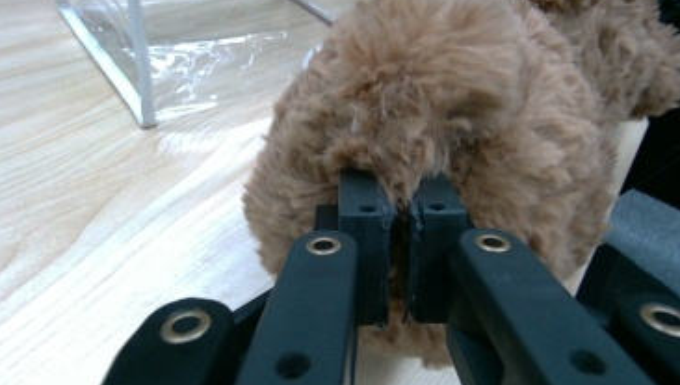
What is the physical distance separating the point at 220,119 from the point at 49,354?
0.189 metres

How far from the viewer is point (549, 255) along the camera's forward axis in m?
0.105

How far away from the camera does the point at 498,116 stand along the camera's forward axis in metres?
0.099

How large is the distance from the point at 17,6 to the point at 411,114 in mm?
454

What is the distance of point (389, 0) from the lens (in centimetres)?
11.1

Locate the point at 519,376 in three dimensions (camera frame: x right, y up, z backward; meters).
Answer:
(0.025, -0.025, -0.053)

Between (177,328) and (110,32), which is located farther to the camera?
(110,32)

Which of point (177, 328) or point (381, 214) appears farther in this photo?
point (381, 214)

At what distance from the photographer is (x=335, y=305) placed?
6.2 cm

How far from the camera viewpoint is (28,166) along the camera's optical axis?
10.31 inches

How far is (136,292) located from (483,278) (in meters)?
0.200

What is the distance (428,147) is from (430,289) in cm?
3.4

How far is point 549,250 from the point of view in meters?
0.105

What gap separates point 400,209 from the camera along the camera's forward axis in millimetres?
97

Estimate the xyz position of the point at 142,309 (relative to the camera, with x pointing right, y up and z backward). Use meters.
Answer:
(-0.100, -0.059, -0.208)

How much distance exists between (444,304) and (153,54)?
0.368m

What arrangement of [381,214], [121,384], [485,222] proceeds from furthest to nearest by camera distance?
[485,222] > [381,214] > [121,384]

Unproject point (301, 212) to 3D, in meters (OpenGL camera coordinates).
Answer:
(-0.011, -0.006, -0.121)

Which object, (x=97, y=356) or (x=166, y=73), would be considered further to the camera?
(x=166, y=73)

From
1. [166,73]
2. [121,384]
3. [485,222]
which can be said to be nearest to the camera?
[121,384]

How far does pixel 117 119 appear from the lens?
30.3 centimetres

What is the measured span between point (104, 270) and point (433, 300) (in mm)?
197

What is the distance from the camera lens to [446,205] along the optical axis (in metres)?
0.087
